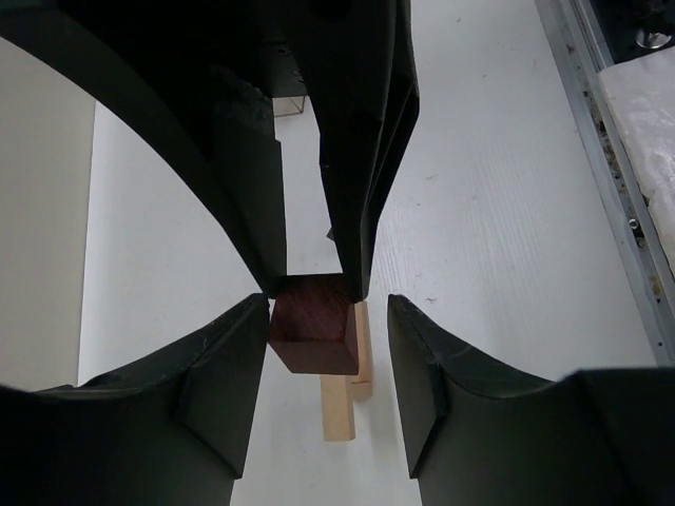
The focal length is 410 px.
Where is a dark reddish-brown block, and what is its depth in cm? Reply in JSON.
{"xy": [312, 327], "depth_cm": 14.7}
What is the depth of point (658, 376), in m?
0.03
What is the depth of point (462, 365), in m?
0.08
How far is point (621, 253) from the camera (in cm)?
38.3
